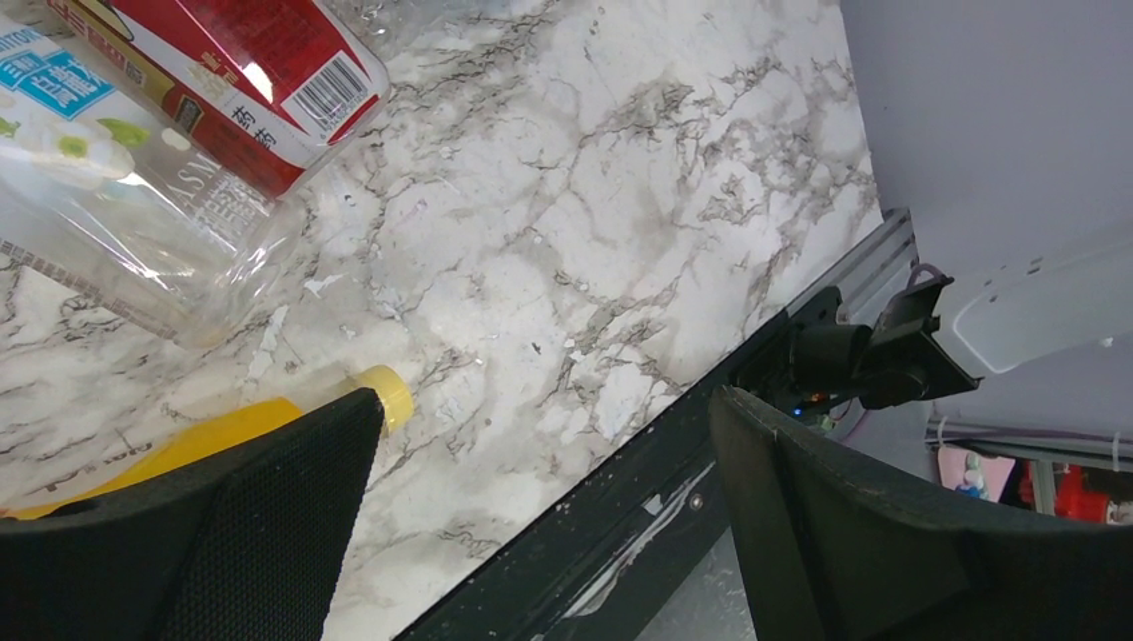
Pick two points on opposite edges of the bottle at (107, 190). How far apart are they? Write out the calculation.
Actual span ~ 5.9 cm
Endpoints: (49, 275), (157, 118)
Apparent span = sqrt((157 - 49)**2 + (275 - 118)**2) = 191 px
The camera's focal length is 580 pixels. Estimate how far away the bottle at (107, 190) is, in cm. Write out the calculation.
Distance = focal length * actual span / apparent span = 580 * 5.9 / 191 = 17.9 cm
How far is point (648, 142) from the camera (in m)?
0.415
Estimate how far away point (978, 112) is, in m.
0.604
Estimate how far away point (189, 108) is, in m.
0.198
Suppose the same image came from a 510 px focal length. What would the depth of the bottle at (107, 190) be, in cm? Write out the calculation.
Distance = focal length * actual span / apparent span = 510 * 5.9 / 191 = 15.8 cm
